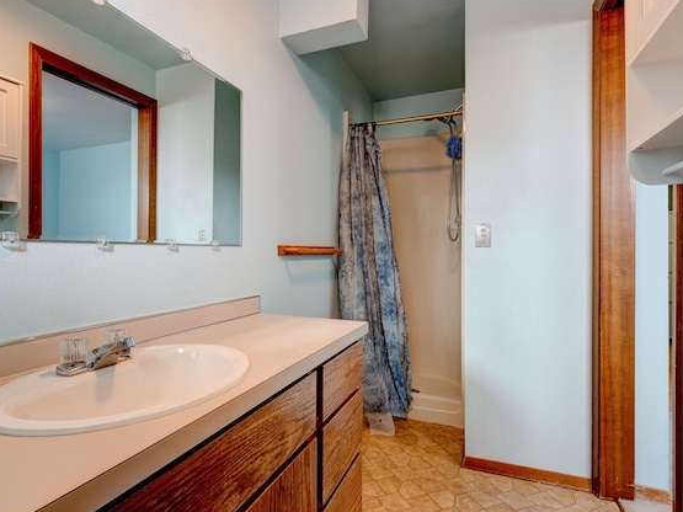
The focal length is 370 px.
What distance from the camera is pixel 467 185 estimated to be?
6.34 feet

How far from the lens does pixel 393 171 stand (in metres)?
3.06

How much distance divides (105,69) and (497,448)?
2.25m

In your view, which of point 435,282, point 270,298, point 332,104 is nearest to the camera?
point 270,298

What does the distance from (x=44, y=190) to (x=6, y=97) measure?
20 centimetres

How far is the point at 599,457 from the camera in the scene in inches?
67.6

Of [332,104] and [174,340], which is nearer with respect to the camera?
[174,340]

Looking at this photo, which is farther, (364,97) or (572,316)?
(364,97)

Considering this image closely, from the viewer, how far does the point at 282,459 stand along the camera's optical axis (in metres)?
0.78

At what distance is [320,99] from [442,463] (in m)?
2.19

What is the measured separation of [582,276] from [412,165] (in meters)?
1.57

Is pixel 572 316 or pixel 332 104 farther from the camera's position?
pixel 332 104

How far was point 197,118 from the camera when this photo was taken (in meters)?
1.27

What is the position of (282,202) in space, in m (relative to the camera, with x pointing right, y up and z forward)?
(-0.30, 0.27, 1.82)

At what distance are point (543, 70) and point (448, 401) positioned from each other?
2.02 m

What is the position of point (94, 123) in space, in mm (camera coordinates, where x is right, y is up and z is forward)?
(-661, 353, 944)

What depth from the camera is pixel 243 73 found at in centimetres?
151

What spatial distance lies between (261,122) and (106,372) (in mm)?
1228

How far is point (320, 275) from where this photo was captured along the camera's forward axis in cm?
225

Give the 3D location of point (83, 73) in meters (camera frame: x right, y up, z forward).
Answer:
(-0.67, 0.48, 0.92)

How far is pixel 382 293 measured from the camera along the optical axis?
2.48 meters

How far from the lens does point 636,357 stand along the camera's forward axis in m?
1.68

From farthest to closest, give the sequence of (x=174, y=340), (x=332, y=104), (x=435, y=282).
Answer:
(x=435, y=282)
(x=332, y=104)
(x=174, y=340)
